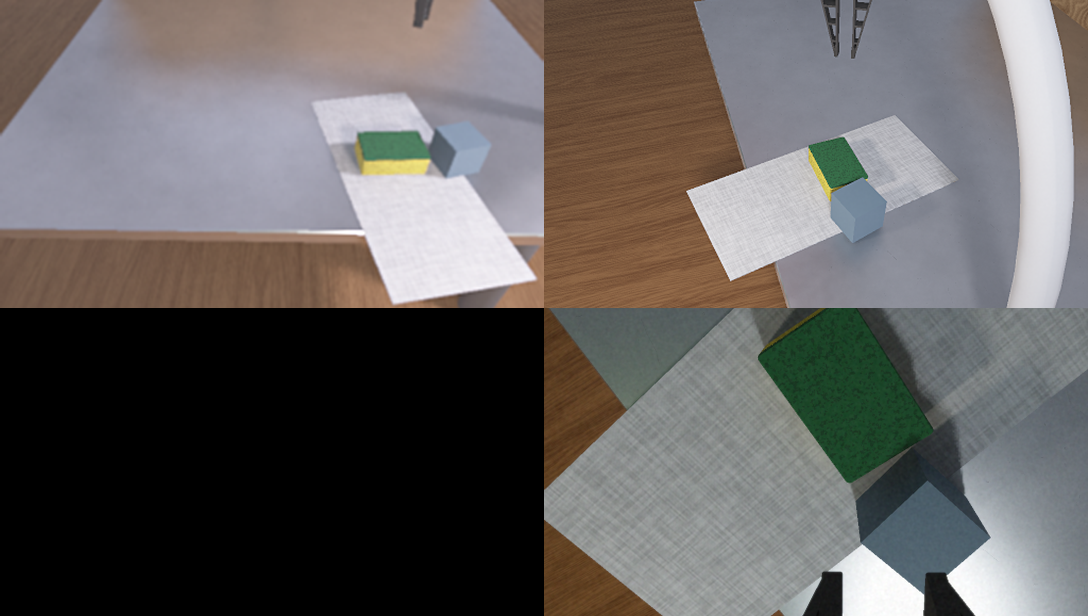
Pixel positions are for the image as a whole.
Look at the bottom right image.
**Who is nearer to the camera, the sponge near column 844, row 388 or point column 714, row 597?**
the sponge near column 844, row 388

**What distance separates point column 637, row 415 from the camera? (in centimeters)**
38.3 centimeters

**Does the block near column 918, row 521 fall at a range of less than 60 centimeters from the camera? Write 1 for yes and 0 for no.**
1

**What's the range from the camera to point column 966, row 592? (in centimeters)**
44.1 centimeters

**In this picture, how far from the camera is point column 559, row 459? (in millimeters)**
1177 millimeters

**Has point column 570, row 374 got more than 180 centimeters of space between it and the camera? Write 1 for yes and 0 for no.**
0

